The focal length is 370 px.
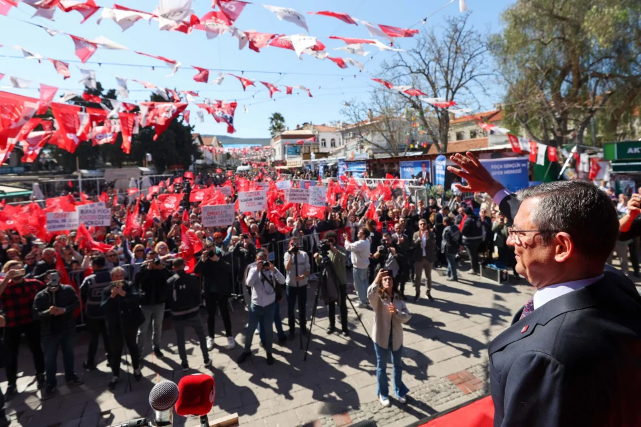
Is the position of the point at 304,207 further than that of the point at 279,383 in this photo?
Yes

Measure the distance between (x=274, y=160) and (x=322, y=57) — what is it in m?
55.3

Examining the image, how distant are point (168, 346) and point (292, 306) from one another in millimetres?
2252

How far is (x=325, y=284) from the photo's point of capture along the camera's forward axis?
6.44m

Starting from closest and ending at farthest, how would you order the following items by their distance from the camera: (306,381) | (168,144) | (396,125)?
(306,381) < (396,125) < (168,144)

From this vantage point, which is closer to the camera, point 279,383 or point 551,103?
point 279,383

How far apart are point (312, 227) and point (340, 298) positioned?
11.2 feet

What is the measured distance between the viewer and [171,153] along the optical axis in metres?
43.8

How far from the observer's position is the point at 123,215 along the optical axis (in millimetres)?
13867

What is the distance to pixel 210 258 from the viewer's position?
6184 millimetres

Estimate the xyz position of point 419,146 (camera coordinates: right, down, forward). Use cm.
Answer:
(1054, -716, 3916)

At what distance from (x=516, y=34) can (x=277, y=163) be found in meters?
42.7

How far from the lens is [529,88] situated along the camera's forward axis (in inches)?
776

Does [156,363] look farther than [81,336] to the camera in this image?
No

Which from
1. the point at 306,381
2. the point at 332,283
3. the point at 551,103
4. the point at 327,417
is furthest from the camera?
the point at 551,103

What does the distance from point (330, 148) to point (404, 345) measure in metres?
58.3

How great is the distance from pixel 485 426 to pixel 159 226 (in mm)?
10682

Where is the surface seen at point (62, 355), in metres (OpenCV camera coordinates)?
(-4.30, 2.37, 6.10)

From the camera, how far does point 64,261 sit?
727 cm

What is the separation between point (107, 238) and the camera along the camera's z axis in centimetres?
903

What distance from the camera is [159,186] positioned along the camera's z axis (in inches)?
703

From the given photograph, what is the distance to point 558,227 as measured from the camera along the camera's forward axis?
1.16 meters

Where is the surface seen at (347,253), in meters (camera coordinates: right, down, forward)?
(0.75, 1.11, 10.12)
